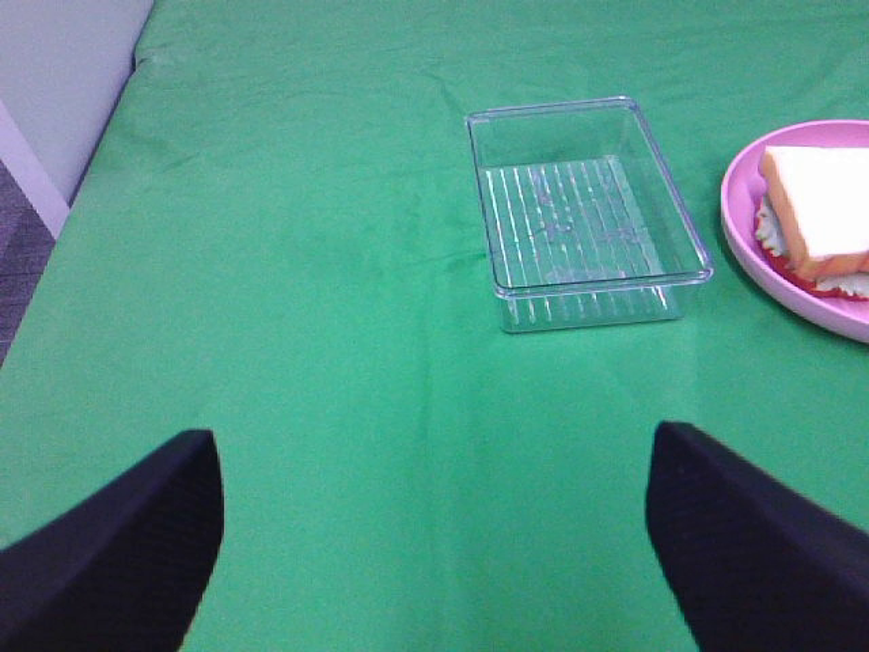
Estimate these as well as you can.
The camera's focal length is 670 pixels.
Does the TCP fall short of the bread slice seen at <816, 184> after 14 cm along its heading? yes
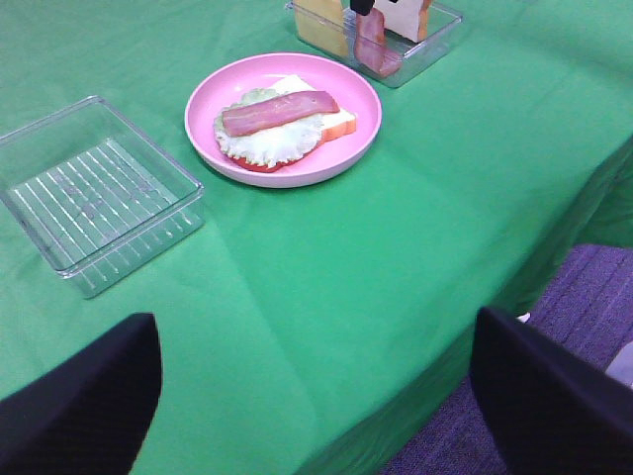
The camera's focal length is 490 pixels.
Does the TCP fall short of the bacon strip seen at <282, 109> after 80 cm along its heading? no
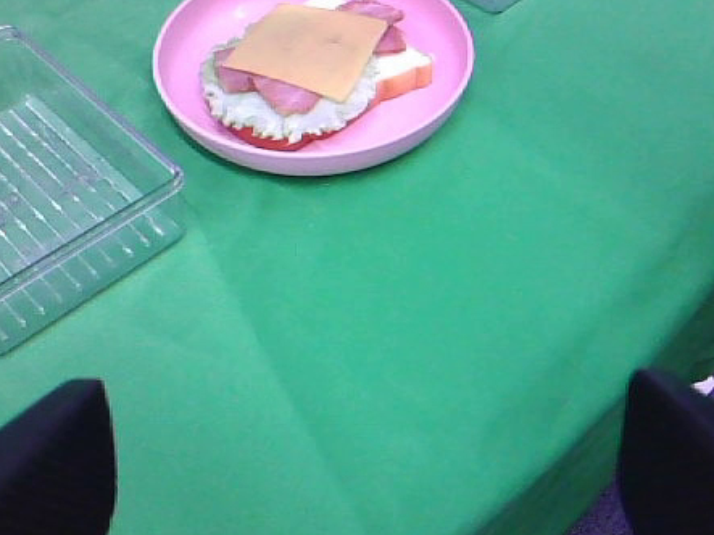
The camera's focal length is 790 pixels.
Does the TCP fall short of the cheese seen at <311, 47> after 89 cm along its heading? no
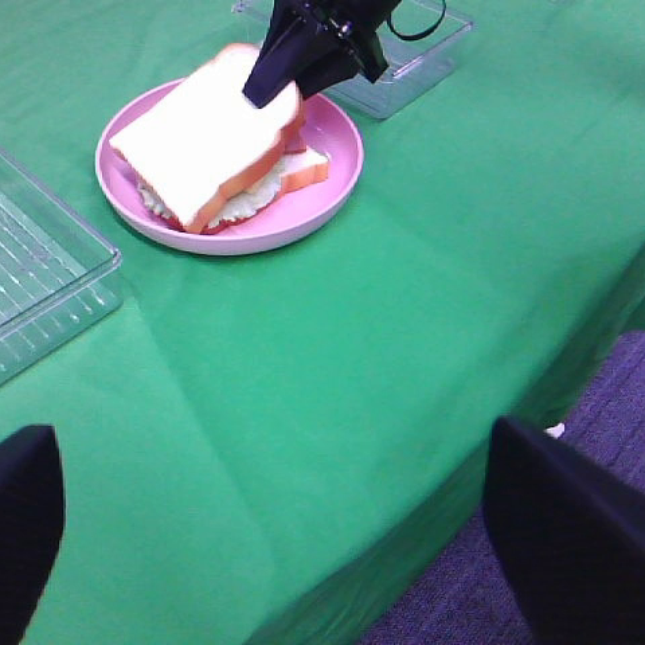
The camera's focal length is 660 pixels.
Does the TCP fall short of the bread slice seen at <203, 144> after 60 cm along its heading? no
